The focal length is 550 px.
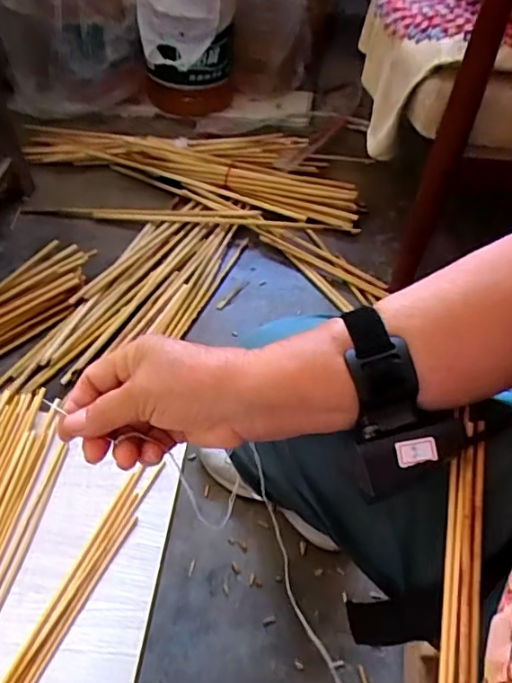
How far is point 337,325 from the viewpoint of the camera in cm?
32.8

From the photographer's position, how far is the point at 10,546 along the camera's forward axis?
473 millimetres

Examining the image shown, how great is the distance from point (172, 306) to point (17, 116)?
2.570ft

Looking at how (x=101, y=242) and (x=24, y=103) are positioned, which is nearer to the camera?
(x=101, y=242)

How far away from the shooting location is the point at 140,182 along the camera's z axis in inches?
49.50

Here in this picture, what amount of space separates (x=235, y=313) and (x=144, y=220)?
12.11 inches

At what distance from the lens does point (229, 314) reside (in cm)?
105.6

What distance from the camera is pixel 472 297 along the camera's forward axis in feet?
1.030

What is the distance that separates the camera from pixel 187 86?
1363 mm

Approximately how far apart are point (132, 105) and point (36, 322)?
0.756 m

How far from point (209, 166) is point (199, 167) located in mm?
22

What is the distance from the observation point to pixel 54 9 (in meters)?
1.207

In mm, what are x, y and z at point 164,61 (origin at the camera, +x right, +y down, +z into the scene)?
(-216, -662, 1294)

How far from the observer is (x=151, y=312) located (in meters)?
1.028

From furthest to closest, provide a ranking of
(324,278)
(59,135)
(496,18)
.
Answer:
(59,135) > (324,278) > (496,18)

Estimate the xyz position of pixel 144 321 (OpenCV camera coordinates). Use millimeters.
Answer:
(-207, -37, 1011)

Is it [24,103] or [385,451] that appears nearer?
[385,451]

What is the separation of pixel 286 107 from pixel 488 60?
85.2 centimetres

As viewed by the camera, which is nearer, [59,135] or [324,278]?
[324,278]

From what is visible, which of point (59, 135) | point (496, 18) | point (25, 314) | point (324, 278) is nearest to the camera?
point (496, 18)

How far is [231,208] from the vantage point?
1.189m

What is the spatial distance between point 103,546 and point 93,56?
1.237 metres

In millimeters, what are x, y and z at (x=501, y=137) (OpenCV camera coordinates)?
(352, -293, 783)
